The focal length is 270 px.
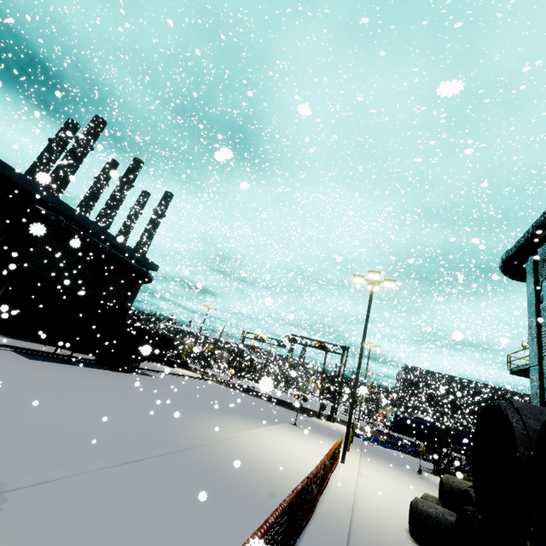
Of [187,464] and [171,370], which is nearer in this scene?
[187,464]

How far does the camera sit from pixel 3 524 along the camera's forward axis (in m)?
3.68

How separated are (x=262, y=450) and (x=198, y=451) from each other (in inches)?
138

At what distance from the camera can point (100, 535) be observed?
13.2ft

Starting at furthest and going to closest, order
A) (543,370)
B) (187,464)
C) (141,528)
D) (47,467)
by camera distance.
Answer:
1. (543,370)
2. (187,464)
3. (47,467)
4. (141,528)

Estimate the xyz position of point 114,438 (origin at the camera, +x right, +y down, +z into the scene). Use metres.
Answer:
(-4.90, 5.12, 8.46)

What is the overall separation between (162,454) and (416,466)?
21027 mm

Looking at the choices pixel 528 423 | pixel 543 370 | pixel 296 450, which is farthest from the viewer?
pixel 543 370

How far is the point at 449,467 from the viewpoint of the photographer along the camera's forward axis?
18.4m

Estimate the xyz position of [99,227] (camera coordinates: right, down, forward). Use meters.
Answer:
(-15.69, -4.12, 24.67)

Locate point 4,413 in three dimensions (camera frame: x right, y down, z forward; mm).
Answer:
(-7651, 4002, 7785)

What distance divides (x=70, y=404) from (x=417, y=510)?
12110mm

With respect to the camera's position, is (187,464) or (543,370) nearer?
(187,464)

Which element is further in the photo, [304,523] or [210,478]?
[210,478]

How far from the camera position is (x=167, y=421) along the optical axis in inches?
473

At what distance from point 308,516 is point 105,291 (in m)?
27.6

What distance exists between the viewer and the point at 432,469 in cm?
2038

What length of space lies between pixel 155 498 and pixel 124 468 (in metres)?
1.32

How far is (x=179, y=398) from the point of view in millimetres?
18281

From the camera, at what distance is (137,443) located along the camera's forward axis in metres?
8.62

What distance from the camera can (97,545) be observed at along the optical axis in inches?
150

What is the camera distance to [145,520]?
465 centimetres

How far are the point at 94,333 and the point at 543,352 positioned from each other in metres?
27.7
